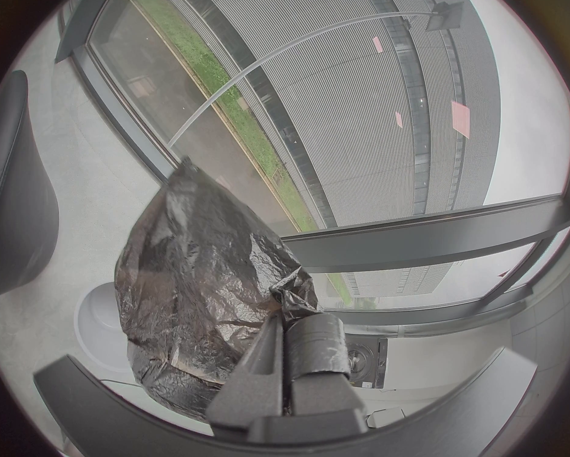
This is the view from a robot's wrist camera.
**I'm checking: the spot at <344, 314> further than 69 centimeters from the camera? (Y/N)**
Y

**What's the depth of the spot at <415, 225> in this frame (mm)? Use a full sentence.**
Looking through the camera, the spot at <415, 225> is about 493 millimeters away.

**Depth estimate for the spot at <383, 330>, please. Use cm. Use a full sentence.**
Measured from the camera, the spot at <383, 330> is 154.0 centimeters away.

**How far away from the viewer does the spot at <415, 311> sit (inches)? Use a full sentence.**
The spot at <415, 311> sits 50.8 inches from the camera.

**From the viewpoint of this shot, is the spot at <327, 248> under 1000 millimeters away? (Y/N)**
Y

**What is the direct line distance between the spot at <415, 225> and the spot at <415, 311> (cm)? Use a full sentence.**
As the crow flies, the spot at <415, 225> to the spot at <415, 311> is 153.3 centimeters.

